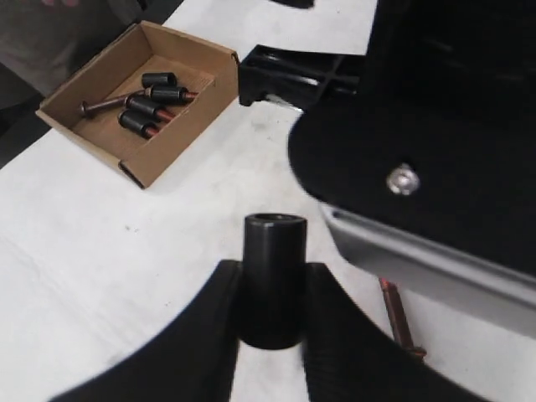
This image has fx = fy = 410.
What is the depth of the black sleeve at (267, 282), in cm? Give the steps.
True span ~ 3.6 cm
Edges: (266, 349), (270, 214)
Apparent span = sqrt((270 - 266)**2 + (349 - 214)**2) = 135 px
Distance from the camera = focal length * true span / apparent span = 410 * 3.6 / 135 = 10.9 cm
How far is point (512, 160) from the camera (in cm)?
6.7
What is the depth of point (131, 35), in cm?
46.1
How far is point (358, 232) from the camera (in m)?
0.071
